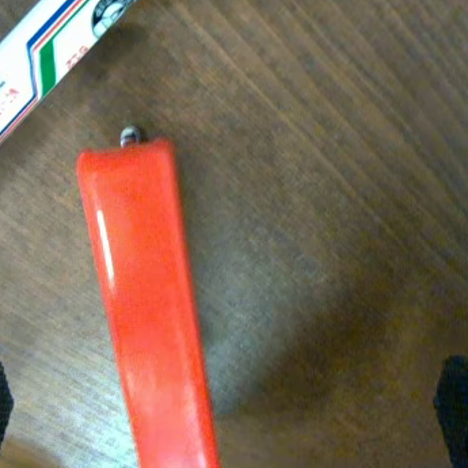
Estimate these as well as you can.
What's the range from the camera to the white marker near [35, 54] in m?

0.105 m.

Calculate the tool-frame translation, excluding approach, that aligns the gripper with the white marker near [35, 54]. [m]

Left: 0.045 m, then up: 0.063 m.

